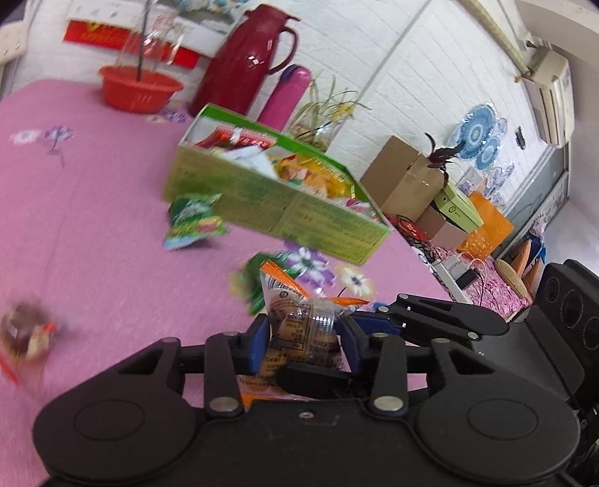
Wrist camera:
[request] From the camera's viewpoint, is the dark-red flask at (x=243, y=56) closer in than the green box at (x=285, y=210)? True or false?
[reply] false
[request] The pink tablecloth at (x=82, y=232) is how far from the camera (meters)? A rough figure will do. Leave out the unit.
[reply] 0.18
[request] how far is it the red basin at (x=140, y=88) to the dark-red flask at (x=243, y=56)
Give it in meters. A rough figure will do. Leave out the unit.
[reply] 0.23
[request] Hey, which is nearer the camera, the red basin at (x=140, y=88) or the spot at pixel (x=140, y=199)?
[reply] spot at pixel (x=140, y=199)
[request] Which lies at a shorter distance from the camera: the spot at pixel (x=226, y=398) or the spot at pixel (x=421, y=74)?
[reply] spot at pixel (x=226, y=398)
